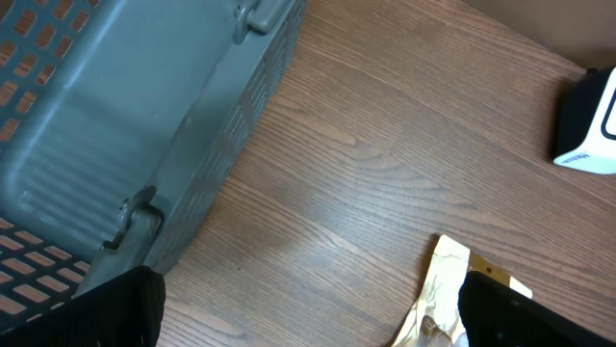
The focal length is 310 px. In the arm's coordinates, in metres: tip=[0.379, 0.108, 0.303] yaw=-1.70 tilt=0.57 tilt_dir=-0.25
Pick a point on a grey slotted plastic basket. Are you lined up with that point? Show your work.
Grey slotted plastic basket: pixel (140, 78)
Where the gripper would land: (288, 226)
Offset right in the picture ≈ -0.197 m
Offset up in the picture ≈ 0.186 m
Picture right, in the arm's axes = (cos(yaw), sin(yaw)) = (cos(-1.70), sin(-1.70)) = (-0.129, -0.992)
Picture up, in the arm's axes = (-sin(yaw), cos(yaw)) = (0.992, -0.129)
Move = offset right × picture right + offset up × picture up = -0.197 × (-0.129, -0.992) + 0.186 × (0.992, -0.129) = (0.210, 0.171) m
New position = tip + move = (0.379, 0.108) + (0.210, 0.171) = (0.589, 0.279) m
Length of the move = √(0.210² + 0.171²) = 0.271 m
Lined up (within 0.02 m)? 0.271 ≥ 0.02, so no
